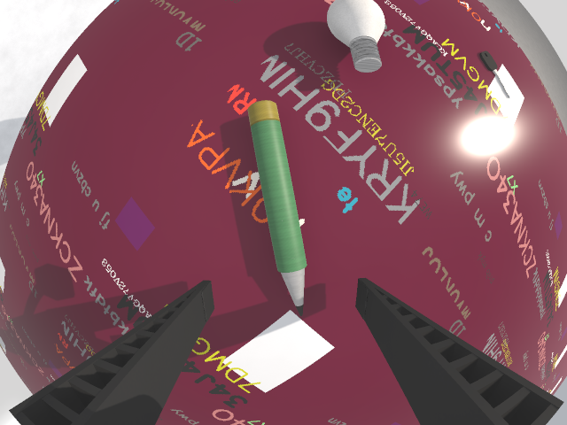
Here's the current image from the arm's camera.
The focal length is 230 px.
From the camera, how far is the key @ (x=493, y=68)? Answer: Around 11.6 centimetres
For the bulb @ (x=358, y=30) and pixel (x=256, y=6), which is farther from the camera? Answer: Pixel (x=256, y=6)
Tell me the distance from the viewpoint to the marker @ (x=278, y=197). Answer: Around 11.2 centimetres
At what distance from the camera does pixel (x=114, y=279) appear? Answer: Around 13.3 centimetres
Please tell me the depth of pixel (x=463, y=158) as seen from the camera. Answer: Around 12.6 centimetres
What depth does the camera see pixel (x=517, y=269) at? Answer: Around 13.0 centimetres
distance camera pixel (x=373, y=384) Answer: Around 13.6 centimetres
